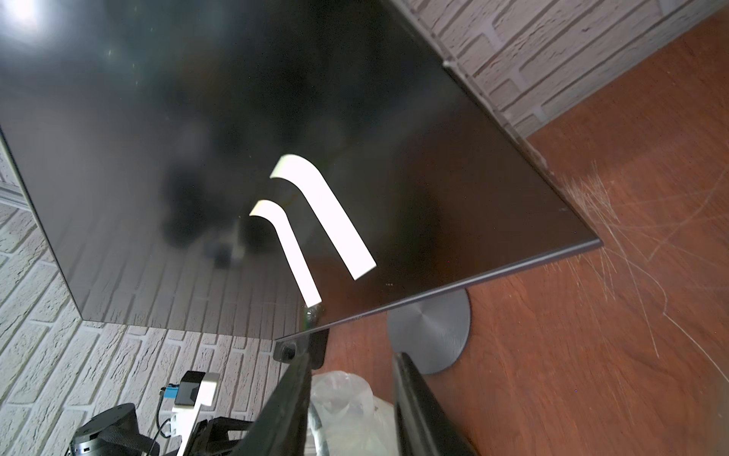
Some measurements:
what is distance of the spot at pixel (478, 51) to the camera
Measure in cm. 38.6 centimeters
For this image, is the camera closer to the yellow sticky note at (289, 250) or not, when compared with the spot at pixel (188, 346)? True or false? True
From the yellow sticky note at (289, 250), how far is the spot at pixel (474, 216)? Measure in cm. 12.7 centimeters
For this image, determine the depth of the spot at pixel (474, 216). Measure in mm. 176 millimeters
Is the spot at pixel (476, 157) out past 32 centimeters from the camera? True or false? False
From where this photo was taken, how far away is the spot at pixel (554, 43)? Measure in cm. 37.4 centimeters
